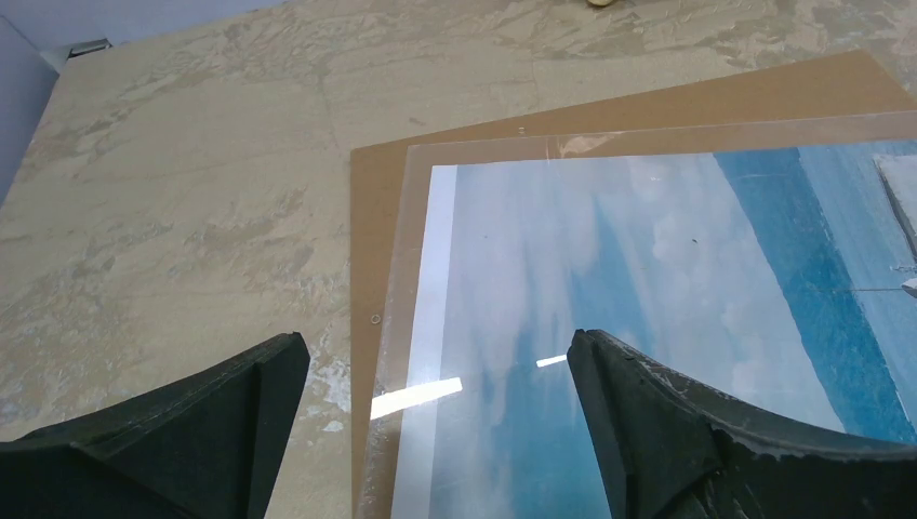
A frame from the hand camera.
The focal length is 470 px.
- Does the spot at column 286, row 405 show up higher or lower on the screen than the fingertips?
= lower
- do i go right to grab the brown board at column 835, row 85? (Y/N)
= Y
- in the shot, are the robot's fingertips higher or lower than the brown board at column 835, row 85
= lower
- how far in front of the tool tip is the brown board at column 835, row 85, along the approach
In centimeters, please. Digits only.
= 16.1
